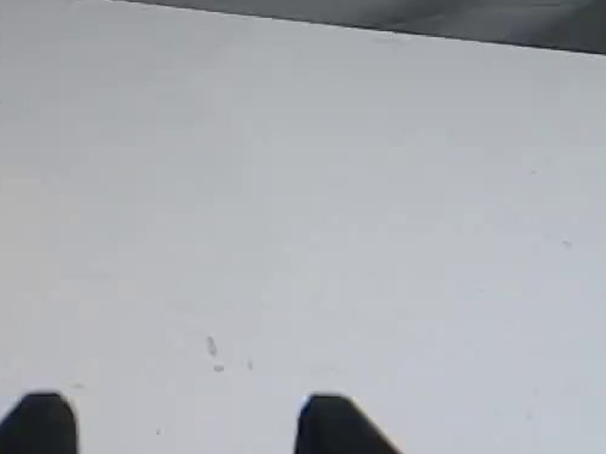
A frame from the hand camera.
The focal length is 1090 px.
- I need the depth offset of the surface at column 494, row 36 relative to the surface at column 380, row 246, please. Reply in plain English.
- 72.7 cm more distance.
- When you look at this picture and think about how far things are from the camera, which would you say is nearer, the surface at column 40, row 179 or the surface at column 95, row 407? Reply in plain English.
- It looks like the surface at column 95, row 407 is nearer.
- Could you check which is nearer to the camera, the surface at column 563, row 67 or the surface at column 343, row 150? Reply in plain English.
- The closer one is the surface at column 343, row 150.
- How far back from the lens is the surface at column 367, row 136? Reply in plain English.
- 52.9 cm, roughly.
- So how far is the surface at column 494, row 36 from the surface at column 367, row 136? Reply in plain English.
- Straight line: 68.7 cm.
